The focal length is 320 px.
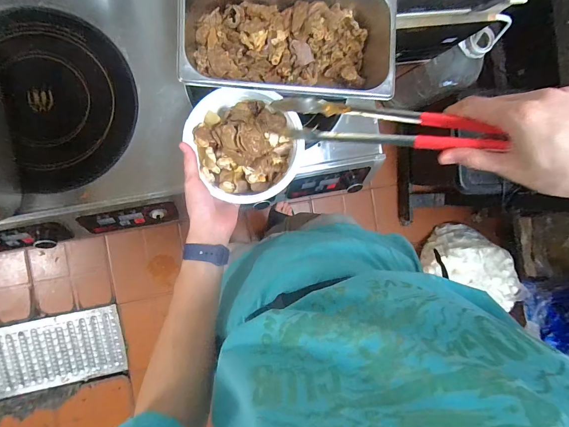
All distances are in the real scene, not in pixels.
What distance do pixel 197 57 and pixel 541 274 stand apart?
1.64m

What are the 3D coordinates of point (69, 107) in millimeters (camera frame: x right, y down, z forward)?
(-337, -166, 471)

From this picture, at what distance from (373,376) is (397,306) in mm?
74

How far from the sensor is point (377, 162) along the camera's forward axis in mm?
587

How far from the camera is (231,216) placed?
0.45 meters

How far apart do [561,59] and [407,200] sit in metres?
0.72

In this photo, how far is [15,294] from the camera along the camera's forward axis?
1.28m

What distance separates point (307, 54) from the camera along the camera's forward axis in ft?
1.69

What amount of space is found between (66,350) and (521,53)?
233.5cm

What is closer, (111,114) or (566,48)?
(111,114)

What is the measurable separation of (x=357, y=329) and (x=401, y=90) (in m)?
1.22

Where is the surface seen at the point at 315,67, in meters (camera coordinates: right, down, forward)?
(0.053, -0.252, 0.541)

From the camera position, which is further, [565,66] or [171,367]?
[565,66]

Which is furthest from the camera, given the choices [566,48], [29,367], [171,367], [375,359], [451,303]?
[29,367]

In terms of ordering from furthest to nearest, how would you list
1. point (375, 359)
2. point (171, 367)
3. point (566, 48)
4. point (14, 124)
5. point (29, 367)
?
1. point (29, 367)
2. point (566, 48)
3. point (14, 124)
4. point (171, 367)
5. point (375, 359)

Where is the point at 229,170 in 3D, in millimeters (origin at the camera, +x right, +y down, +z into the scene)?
(-82, -64, 464)

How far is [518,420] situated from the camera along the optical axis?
7.24 inches

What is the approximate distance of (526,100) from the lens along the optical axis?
0.27 m

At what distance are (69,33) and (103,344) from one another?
51.93 inches

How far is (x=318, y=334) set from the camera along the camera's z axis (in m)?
0.28

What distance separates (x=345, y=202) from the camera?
1501 millimetres

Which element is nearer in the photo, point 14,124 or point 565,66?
point 14,124

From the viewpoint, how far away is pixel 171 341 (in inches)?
14.94
